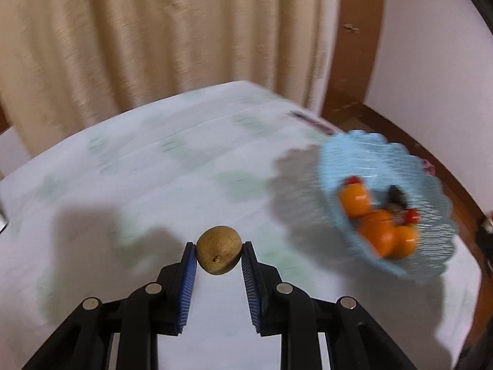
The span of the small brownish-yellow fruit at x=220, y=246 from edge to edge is 27 mm.
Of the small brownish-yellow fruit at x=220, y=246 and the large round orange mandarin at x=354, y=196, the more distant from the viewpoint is the large round orange mandarin.
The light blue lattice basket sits 249 mm from the camera.
